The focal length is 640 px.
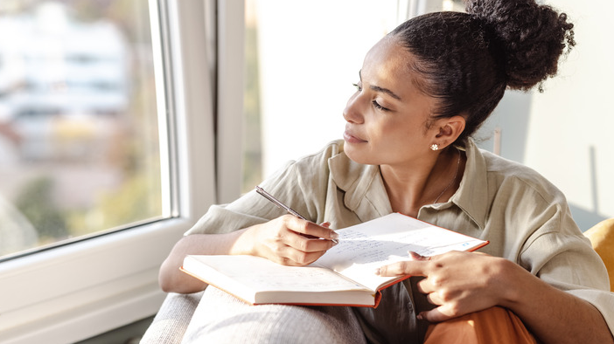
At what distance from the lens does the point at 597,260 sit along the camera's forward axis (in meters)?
1.21

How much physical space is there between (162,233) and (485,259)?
114cm

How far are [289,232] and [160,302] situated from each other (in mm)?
991

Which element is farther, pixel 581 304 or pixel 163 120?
pixel 163 120

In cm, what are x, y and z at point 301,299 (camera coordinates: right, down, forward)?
(-1, 20, 103)

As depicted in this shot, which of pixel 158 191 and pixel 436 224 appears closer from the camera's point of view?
pixel 436 224

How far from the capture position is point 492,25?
1.34 meters

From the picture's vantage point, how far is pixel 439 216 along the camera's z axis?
137cm

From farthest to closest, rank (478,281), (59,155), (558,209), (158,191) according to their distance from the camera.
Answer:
1. (158,191)
2. (59,155)
3. (558,209)
4. (478,281)

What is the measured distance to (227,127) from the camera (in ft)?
6.59

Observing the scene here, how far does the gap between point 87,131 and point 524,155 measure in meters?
1.38

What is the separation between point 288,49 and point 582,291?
1.33m

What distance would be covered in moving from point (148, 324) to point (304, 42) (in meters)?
1.06

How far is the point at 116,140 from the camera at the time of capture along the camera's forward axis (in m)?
1.83

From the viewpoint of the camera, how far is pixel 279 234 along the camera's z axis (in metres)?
1.14

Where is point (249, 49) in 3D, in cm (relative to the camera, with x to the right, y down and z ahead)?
(-18, -39, 204)

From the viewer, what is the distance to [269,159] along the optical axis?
7.52 feet

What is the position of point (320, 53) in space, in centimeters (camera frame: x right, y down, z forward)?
(5, -42, 228)

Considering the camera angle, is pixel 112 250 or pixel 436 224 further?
pixel 112 250

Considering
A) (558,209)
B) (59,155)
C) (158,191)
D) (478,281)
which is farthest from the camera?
(158,191)

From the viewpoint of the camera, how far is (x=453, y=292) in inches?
40.3

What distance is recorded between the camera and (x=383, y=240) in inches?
46.2

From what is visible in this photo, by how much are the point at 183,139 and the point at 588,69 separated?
47.6 inches
